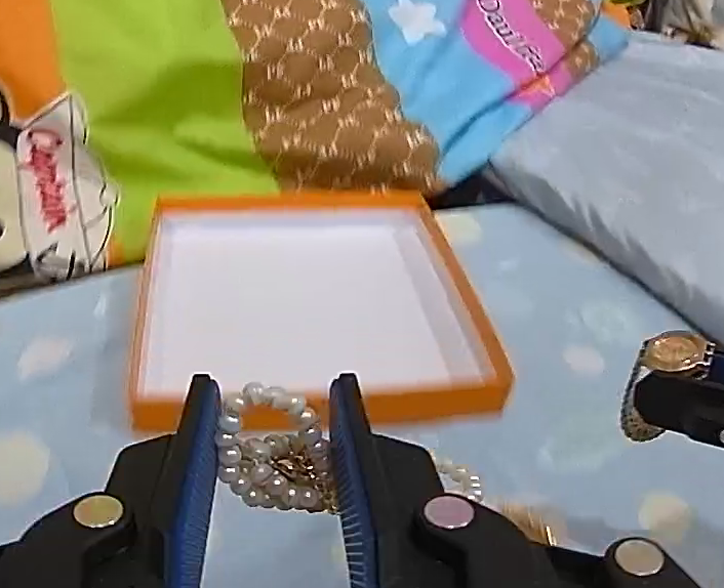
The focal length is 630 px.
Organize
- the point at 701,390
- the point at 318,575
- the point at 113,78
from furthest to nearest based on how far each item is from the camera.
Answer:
the point at 113,78
the point at 318,575
the point at 701,390

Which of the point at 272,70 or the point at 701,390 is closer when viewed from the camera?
the point at 701,390

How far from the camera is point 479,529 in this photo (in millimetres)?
73

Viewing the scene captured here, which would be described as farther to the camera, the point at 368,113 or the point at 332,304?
the point at 368,113

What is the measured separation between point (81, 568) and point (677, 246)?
19.39 inches

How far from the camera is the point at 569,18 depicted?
70.5 cm

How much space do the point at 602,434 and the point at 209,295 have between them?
265 mm

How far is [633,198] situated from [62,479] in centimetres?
47.8

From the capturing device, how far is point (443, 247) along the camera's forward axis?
451 millimetres

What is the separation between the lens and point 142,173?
1.573 feet

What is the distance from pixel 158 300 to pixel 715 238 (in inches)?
17.46

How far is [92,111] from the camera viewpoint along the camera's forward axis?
43.9 centimetres

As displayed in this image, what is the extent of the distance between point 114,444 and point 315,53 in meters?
0.375

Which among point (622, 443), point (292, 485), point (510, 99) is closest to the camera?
point (292, 485)

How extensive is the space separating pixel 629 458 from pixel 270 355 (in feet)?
0.729

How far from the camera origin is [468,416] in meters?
0.353

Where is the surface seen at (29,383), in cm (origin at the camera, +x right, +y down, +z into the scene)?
(-18.9, 5.6, 32.5)

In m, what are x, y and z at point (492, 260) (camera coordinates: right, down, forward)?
(0.102, -0.024, 0.483)

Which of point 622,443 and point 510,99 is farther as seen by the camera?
point 510,99

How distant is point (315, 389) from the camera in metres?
0.356

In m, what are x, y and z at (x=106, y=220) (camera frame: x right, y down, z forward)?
(-0.197, -0.055, 0.458)

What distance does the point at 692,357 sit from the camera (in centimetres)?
19.2

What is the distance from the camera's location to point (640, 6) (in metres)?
0.977
